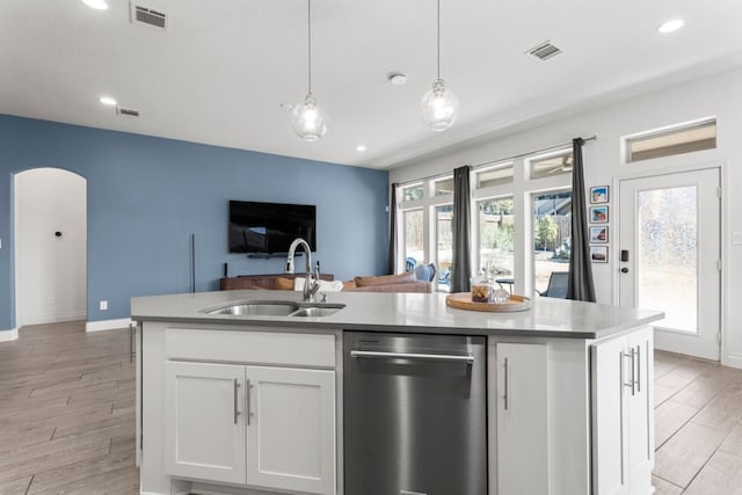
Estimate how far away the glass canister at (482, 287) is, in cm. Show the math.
Endpoints: (482, 273), (482, 302)
Physical size: about 15.3 cm
Size in the image = 302 - 273 = 29 px
Focal length: about 370 px
Depth = focal length * physical size / size in the image = 370 * 15.3 / 29 = 195.2 cm
